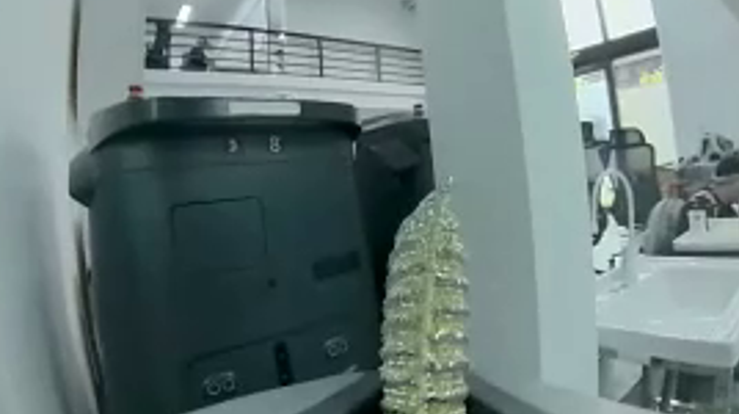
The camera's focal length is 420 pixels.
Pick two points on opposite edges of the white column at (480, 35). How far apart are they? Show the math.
Actual span ≈ 29.1 cm
Endpoints: (424, 43), (560, 24)
Apparent span = √((560 - 424)² + (43 - 24)²) = 137 px
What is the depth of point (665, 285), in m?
1.18
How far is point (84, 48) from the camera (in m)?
1.39
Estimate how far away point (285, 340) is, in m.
0.73
